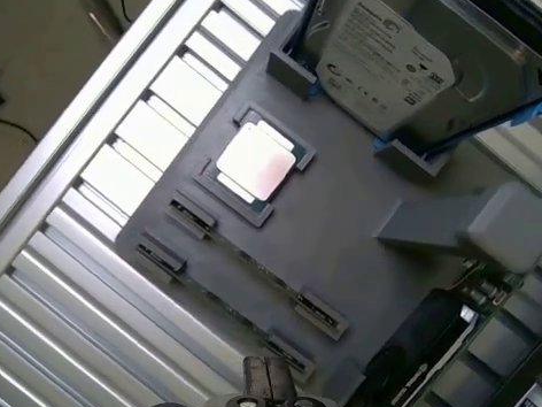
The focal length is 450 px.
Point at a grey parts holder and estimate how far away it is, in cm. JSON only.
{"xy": [289, 270], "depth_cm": 31.3}
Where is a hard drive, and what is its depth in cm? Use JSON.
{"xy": [430, 50], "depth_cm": 19.2}
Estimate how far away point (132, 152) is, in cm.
32.4
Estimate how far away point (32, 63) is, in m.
1.18
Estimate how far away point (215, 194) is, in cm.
30.8
